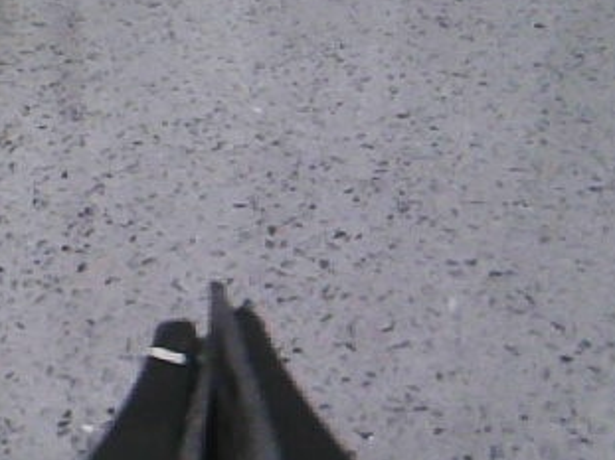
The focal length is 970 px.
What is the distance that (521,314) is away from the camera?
8.10 inches

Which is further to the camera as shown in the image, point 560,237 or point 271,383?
point 560,237

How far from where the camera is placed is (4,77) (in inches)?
9.95

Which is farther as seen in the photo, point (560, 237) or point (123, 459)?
point (560, 237)

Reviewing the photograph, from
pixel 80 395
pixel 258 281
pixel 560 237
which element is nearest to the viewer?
pixel 80 395

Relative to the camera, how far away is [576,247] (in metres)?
0.22

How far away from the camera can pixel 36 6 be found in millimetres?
285

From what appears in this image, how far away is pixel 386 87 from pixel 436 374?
101mm

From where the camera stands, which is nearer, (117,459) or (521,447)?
(117,459)

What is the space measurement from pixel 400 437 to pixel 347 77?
120 millimetres

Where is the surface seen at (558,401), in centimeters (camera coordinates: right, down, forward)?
(4.5, 3.1, 18.9)

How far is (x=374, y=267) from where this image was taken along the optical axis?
21.1cm

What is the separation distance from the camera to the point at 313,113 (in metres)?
0.26

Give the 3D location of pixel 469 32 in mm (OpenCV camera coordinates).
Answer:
(49, -60, 298)

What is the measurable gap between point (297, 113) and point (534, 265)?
2.86 inches

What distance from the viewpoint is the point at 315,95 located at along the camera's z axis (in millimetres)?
262

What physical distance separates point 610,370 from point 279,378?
116 mm

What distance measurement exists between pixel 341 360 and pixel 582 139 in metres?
0.10

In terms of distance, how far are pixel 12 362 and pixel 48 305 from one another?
0.051ft

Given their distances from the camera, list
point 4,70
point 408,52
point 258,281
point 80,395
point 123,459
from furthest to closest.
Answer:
point 408,52 → point 4,70 → point 258,281 → point 80,395 → point 123,459

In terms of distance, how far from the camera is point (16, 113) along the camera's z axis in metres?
0.24

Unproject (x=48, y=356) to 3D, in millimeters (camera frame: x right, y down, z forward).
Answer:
(-48, 24, 182)

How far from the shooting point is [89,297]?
0.20m
